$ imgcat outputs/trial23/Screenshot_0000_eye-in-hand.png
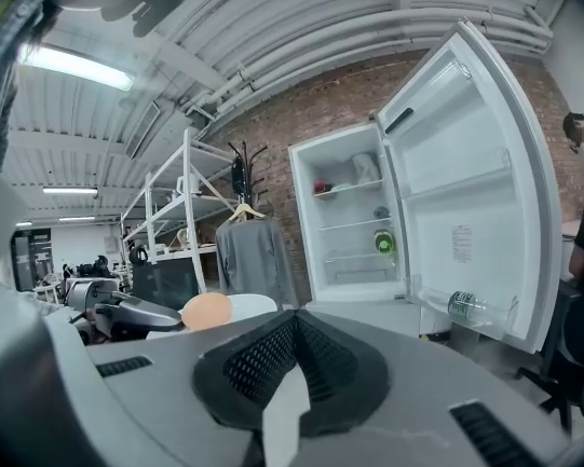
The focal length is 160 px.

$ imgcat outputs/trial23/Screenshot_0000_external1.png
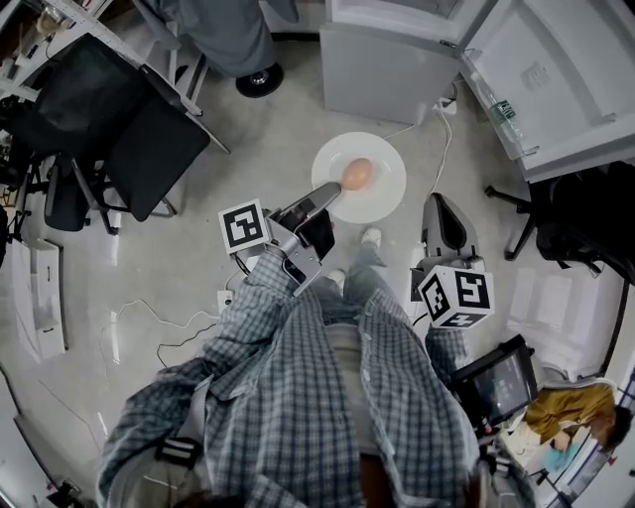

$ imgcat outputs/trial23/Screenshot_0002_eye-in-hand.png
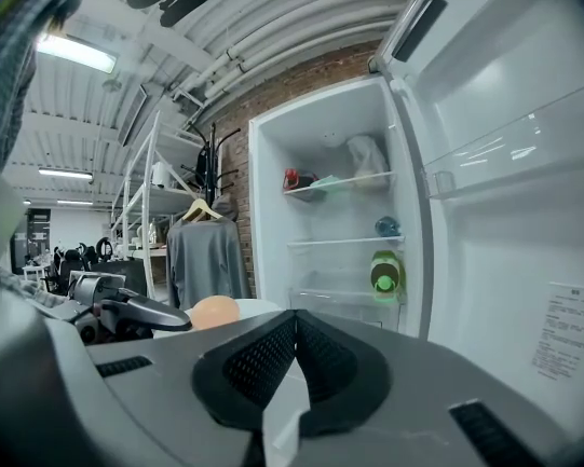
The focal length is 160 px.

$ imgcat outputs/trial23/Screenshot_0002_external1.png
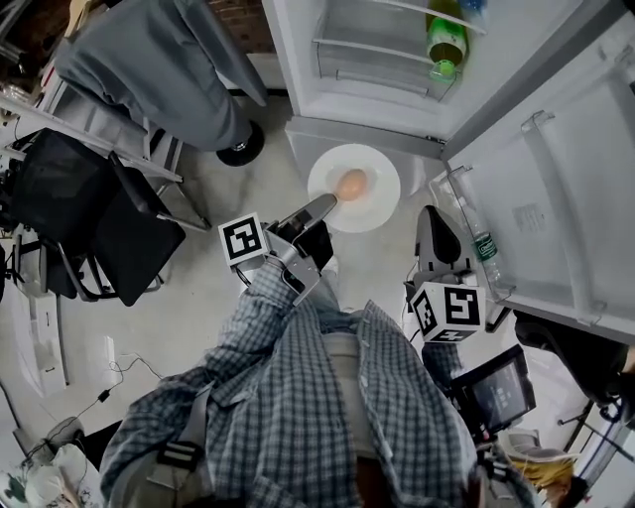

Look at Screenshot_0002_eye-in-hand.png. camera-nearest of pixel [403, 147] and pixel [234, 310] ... pixel [234, 310]
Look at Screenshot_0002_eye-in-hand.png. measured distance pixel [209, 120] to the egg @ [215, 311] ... 7 ft
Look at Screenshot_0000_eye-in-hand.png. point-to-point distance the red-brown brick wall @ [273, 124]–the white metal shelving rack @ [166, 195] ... 5 ft
